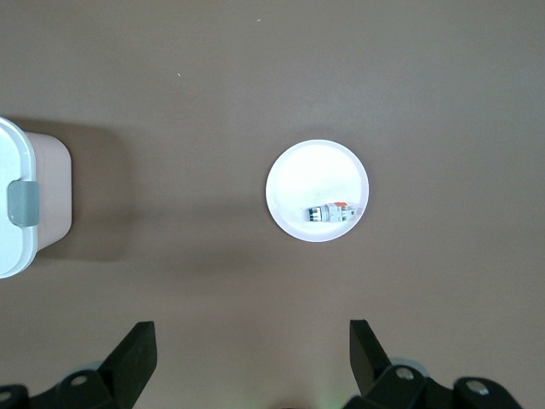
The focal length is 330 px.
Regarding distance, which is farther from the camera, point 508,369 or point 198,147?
point 508,369

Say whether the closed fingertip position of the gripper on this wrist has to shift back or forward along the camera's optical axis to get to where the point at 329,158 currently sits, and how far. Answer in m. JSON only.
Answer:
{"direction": "forward", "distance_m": 0.432}

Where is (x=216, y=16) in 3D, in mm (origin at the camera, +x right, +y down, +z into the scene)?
(-100, -327, 565)

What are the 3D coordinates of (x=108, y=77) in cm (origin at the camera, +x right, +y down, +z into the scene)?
(-29.6, -22.8, 58.2)

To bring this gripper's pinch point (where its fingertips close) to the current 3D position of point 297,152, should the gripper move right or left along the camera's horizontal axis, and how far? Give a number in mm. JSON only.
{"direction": "right", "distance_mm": 52}

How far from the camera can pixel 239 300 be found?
25.40 inches

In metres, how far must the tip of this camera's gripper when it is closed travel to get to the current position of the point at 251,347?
0.546

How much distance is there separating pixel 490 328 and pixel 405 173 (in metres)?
0.360

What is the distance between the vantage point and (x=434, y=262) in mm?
628

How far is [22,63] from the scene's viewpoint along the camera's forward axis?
58.0 centimetres

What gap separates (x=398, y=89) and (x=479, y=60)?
0.146 m

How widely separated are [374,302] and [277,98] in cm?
42.9

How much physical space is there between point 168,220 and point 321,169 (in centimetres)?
30.2

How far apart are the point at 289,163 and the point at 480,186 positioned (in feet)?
1.172

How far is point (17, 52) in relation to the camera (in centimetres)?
57.7

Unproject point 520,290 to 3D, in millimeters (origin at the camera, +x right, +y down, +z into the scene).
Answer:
(479, 164, 635)

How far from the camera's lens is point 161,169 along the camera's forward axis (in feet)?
1.991

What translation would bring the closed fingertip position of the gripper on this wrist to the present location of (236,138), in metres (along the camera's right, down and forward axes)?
(-0.058, -0.182, 0.433)

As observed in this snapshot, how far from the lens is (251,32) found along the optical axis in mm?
568

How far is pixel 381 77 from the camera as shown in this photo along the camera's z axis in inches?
22.73

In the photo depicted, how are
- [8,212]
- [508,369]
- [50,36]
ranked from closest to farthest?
1. [8,212]
2. [50,36]
3. [508,369]

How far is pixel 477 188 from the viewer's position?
0.605 metres

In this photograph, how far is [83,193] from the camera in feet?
2.018

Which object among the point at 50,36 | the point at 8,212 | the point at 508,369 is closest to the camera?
the point at 8,212

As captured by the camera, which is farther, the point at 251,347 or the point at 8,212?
the point at 251,347

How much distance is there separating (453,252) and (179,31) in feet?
2.110
